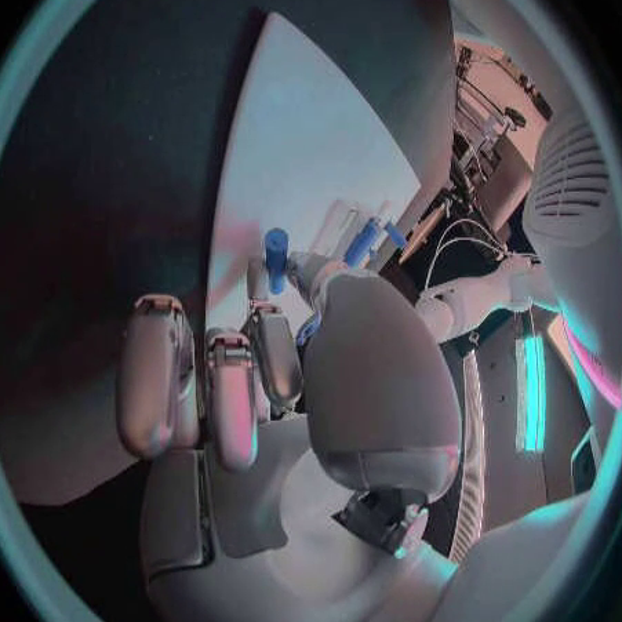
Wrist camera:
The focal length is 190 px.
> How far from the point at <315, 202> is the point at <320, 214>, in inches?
0.7
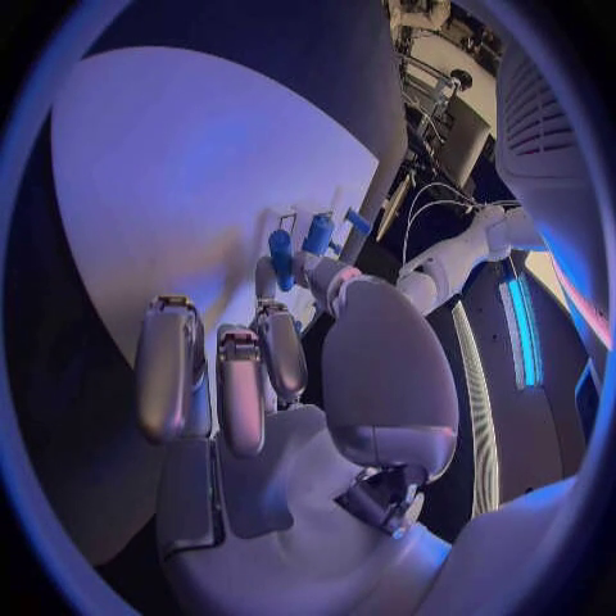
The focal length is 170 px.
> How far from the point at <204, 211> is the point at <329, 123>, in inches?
4.6
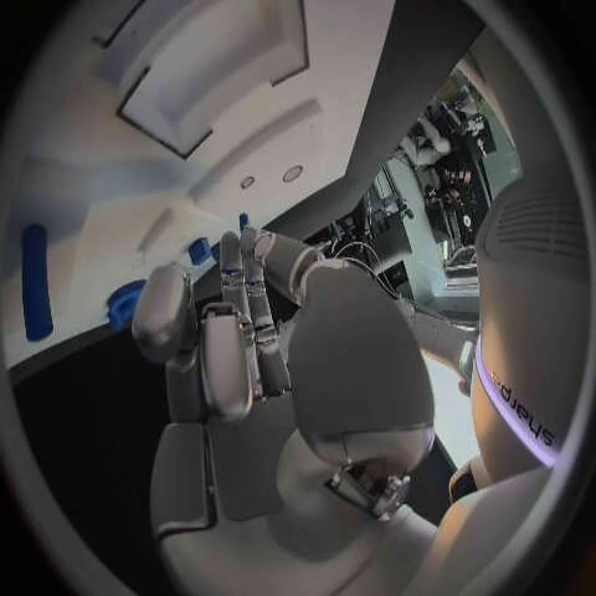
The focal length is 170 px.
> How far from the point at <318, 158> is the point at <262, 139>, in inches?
3.4
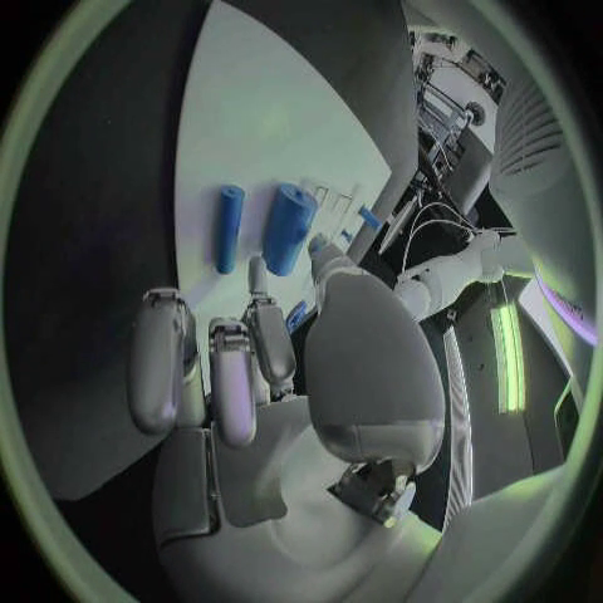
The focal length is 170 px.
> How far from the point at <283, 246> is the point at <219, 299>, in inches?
3.0
